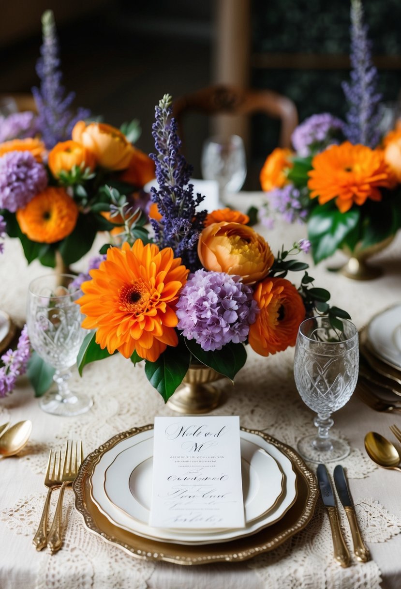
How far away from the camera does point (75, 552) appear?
2.50 feet

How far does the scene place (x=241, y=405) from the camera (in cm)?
106

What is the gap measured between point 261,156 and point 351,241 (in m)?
2.36

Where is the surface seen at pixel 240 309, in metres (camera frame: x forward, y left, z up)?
(0.86, -0.05, -0.02)

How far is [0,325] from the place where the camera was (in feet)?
3.90

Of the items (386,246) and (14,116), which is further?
(14,116)

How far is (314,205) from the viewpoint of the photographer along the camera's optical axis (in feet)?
4.58

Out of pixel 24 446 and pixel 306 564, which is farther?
pixel 24 446

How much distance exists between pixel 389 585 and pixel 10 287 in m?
0.99

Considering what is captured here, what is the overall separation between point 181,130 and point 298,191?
0.90 meters

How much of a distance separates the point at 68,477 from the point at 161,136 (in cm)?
48

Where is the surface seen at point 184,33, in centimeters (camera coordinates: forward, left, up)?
(803, 21, 327)

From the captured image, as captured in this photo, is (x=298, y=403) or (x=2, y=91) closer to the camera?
(x=298, y=403)

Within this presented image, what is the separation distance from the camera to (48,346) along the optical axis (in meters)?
1.01

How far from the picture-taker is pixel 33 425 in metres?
1.00

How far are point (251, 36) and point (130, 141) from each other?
2194 millimetres

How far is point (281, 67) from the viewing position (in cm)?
336

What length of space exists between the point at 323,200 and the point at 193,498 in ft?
2.24

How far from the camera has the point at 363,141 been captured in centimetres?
147

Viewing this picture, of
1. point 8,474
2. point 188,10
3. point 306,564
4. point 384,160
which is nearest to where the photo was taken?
point 306,564

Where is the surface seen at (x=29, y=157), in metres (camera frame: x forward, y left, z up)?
(1.16, 0.31, 0.25)

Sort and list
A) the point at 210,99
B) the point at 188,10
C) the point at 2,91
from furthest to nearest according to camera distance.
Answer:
1. the point at 188,10
2. the point at 2,91
3. the point at 210,99

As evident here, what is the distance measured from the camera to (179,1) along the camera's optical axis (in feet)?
27.7
